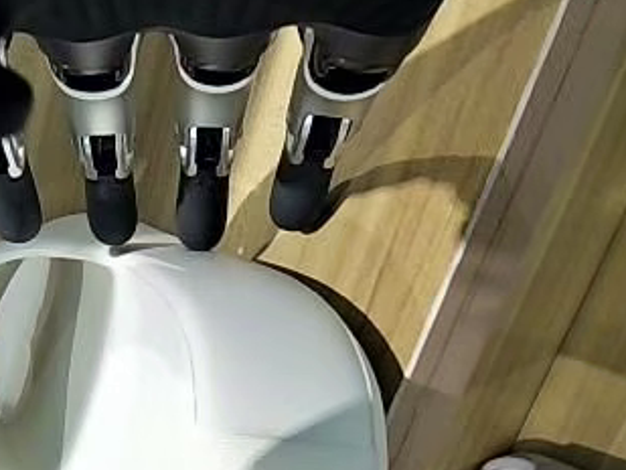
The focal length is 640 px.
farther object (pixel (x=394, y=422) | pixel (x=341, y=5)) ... Pixel (x=394, y=422)
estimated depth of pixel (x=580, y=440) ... 459 millimetres
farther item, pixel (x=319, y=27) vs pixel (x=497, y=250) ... Pixel (x=497, y=250)
